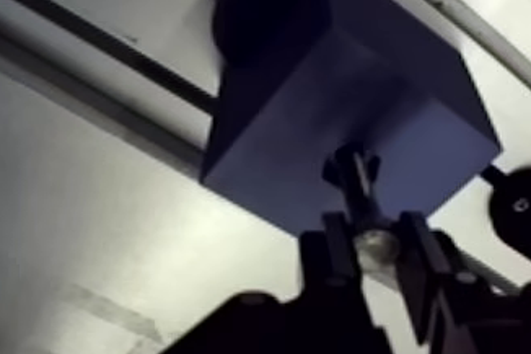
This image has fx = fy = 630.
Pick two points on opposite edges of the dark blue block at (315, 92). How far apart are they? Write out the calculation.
Actual span ≈ 9.4 cm
Opposite edges: (217, 107), (464, 70)
Apparent span = √((464 - 217)² + (107 - 70)²) = 250 px
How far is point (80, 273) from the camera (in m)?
0.335
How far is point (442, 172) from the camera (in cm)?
20.6
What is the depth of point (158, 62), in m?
0.264
